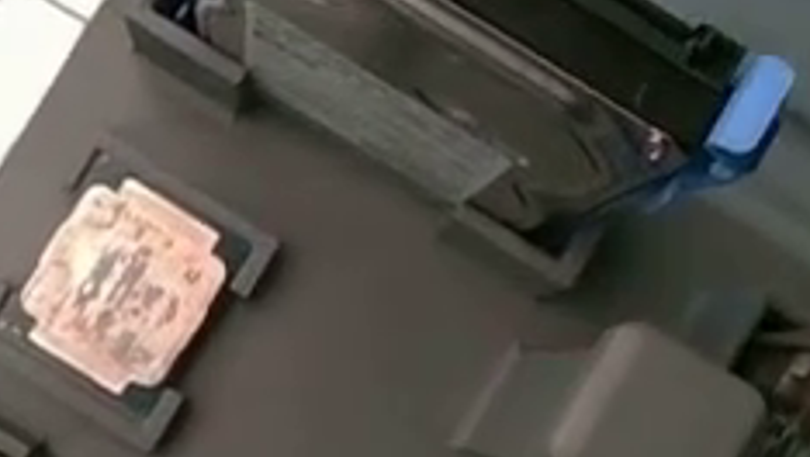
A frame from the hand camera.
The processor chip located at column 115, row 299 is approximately 4.4 cm in width.
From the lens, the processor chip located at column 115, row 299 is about 35.1 cm away.
